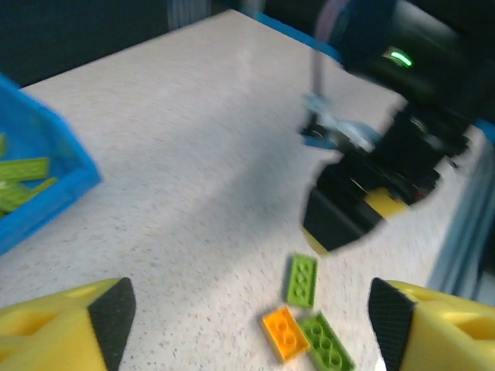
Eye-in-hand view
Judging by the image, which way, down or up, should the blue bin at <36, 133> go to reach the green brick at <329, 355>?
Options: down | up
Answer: down
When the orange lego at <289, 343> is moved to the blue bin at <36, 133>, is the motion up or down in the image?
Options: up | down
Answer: up
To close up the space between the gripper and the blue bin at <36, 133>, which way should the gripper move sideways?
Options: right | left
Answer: left
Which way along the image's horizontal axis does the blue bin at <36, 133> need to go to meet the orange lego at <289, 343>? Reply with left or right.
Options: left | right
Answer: right
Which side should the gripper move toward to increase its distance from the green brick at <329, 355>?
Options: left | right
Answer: left
